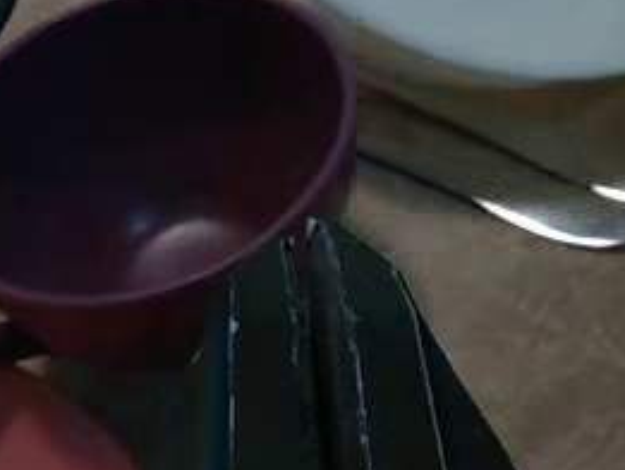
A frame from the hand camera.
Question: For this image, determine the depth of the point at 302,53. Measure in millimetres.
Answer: 232 millimetres

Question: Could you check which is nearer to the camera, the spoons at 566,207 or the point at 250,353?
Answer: the point at 250,353

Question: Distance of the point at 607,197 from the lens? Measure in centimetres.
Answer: 25.2 centimetres

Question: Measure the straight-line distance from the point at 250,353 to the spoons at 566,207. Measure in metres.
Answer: 0.185 metres

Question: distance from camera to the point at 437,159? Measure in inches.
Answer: 10.6 inches

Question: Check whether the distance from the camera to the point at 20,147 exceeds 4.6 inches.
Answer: yes

